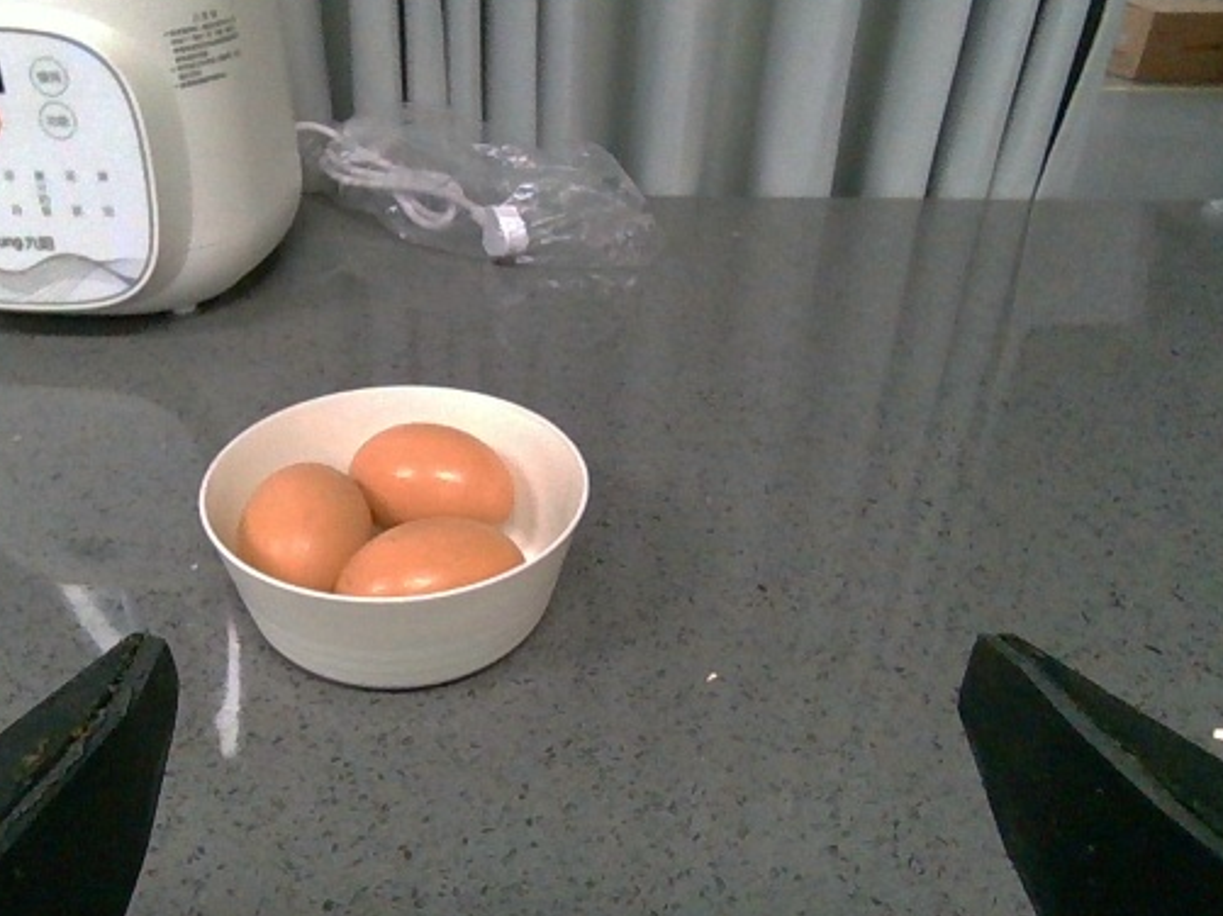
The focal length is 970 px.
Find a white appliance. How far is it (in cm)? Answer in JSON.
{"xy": [62, 91], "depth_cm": 43.0}
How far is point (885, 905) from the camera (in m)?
0.227
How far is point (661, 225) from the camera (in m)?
0.663
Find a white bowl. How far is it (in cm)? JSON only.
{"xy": [425, 639], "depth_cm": 26.5}
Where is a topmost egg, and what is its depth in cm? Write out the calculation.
Position in the image: (417, 468)
Edges: (352, 474), (507, 471)
Size in pixels = √((507 - 352)² + (474 - 471)²) = 155 px
Physical size ≈ 5.2 cm
Distance = focal length × physical size / size in pixels = 970 × 5.2 / 155 = 32.5 cm
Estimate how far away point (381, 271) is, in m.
0.590
